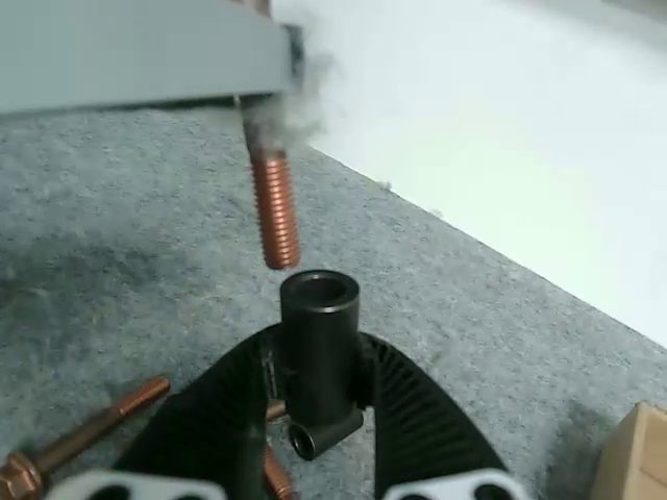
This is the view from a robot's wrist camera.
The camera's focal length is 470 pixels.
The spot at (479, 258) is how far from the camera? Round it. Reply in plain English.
Maybe 17 inches.
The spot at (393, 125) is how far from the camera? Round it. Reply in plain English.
Maybe 18 inches.
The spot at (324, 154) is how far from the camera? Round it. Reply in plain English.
Maybe 20 inches.
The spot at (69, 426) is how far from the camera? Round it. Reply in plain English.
Maybe 8 inches.
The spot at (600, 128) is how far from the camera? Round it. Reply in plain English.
Maybe 15 inches.
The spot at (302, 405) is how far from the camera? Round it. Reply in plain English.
Maybe 4 inches.
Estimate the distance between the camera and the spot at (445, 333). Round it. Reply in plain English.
Around 13 inches.
